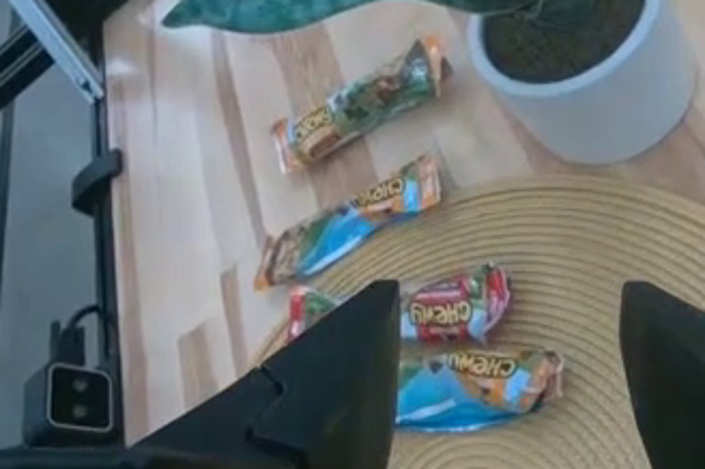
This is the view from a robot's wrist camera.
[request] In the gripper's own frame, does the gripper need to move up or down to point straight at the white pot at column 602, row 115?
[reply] down
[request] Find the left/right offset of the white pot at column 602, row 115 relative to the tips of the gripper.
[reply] 6.1 centimetres right
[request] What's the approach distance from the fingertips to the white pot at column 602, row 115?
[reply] 21.5 centimetres
